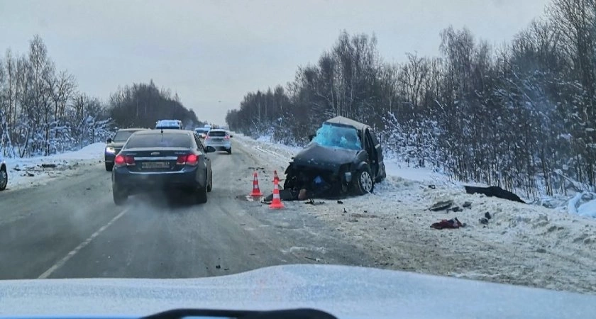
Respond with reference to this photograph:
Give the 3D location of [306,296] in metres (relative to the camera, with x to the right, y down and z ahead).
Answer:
(0.05, 0.76, 3.07)

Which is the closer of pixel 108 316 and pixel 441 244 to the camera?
pixel 108 316

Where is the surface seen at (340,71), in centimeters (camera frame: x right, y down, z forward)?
(345, -715, 4531)

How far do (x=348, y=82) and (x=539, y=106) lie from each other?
2803 centimetres

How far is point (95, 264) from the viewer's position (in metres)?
6.74

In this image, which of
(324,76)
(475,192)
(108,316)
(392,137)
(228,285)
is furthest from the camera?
(324,76)

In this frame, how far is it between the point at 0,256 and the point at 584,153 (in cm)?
1272

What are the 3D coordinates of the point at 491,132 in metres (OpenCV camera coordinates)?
(5.91, -0.81, 16.97)

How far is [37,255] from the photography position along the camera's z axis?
7266 millimetres

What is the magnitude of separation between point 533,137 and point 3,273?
13.3 meters

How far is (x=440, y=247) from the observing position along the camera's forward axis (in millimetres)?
7797

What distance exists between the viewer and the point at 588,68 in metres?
15.1

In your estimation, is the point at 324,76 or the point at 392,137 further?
the point at 324,76

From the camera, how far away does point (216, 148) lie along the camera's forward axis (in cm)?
3834

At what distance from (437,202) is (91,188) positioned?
987 cm

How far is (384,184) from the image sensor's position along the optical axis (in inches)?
603

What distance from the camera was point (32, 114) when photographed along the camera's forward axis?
34406 millimetres

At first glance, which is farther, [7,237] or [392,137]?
[392,137]

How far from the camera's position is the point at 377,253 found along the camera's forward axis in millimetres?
7414

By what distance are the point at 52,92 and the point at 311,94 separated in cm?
2294

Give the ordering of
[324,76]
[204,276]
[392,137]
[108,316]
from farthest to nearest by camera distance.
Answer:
[324,76] → [392,137] → [204,276] → [108,316]

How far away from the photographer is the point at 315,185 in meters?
13.5

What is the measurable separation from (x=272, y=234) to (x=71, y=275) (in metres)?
3.40
